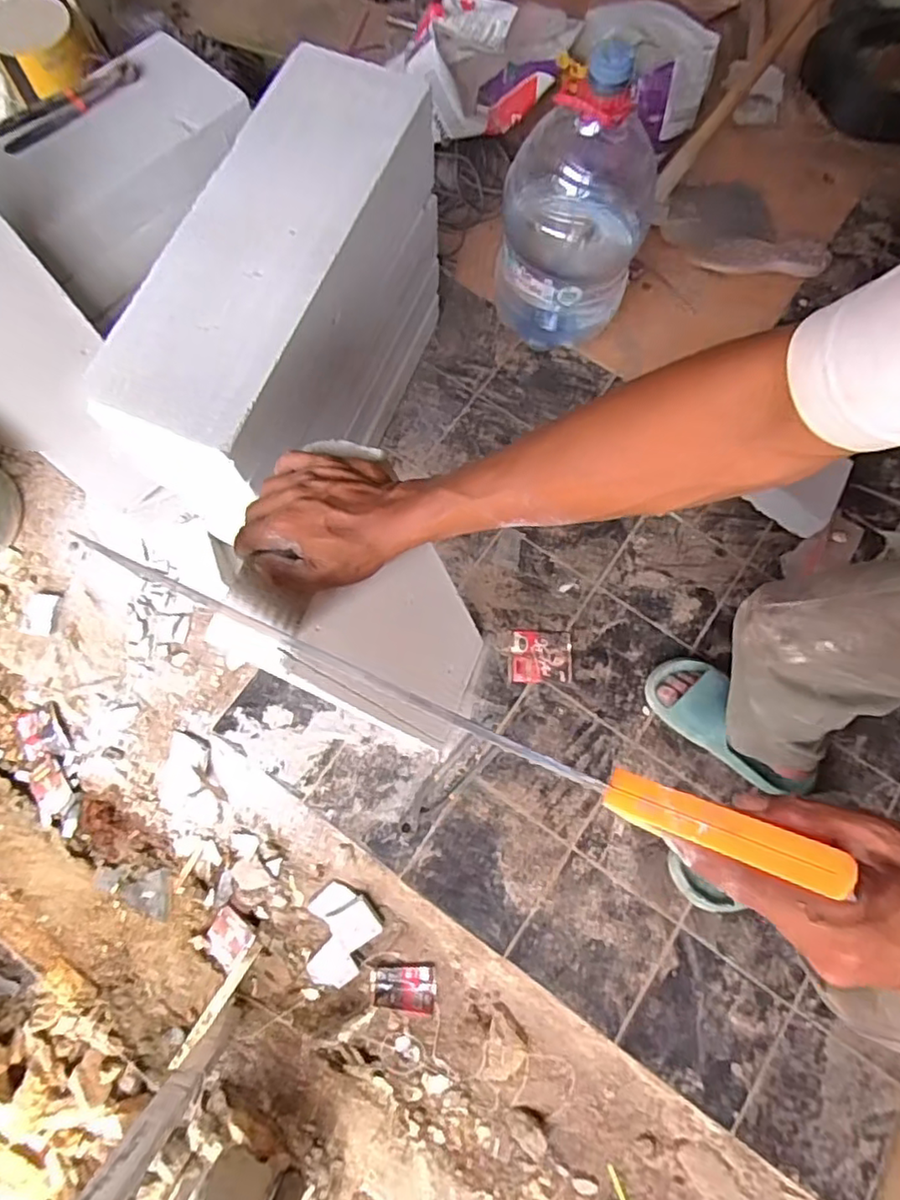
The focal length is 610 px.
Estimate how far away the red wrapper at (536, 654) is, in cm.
107.2
